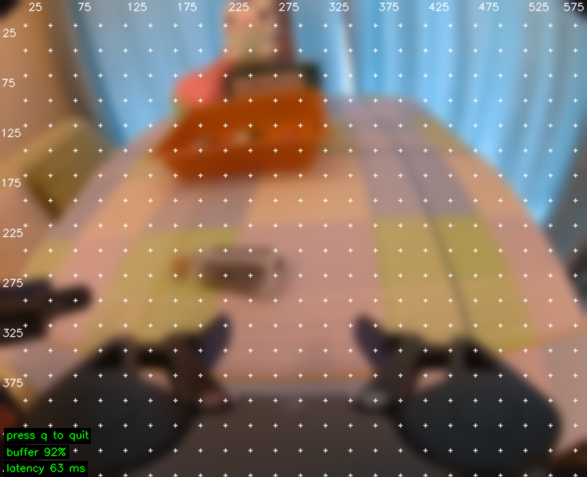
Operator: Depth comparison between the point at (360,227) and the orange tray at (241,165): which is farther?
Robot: the orange tray at (241,165)
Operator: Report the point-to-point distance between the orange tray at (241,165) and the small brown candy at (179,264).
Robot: 18.5 cm
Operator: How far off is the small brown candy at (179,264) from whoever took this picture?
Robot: 26.1 cm
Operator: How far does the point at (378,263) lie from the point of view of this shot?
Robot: 25.0 cm
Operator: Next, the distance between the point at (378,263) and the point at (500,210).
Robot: 20.7 cm
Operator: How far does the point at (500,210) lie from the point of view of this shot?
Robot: 28.2 cm
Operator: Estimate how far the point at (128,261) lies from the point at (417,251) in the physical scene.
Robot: 32.6 cm
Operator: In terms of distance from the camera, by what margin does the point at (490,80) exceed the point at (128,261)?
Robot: 24.0 cm
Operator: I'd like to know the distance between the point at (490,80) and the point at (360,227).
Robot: 75.2 cm
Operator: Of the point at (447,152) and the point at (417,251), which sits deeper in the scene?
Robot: the point at (447,152)
